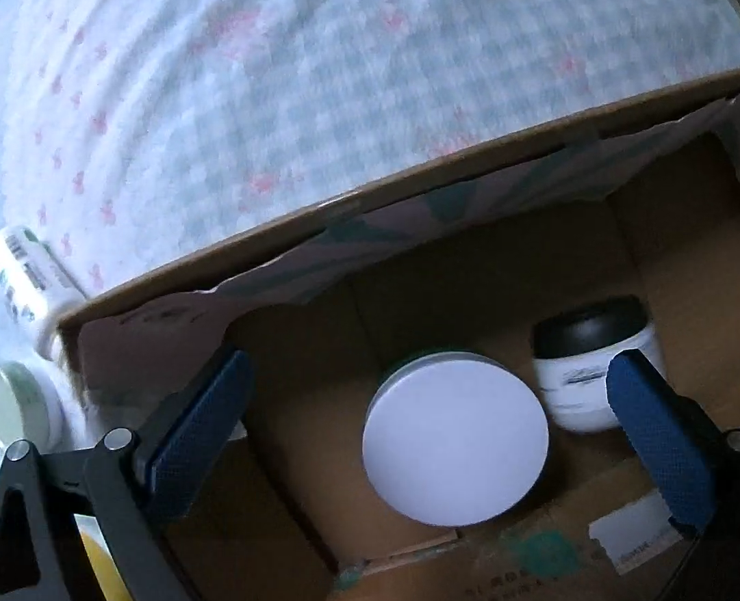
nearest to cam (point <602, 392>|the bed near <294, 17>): Point <602, 392>
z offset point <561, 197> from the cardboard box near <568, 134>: 69 millimeters
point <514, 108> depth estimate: 184 millimeters
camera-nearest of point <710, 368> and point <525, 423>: Point <525, 423>
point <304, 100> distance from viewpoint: 196 millimeters
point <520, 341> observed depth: 185 millimeters
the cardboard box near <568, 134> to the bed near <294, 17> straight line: 179 millimeters
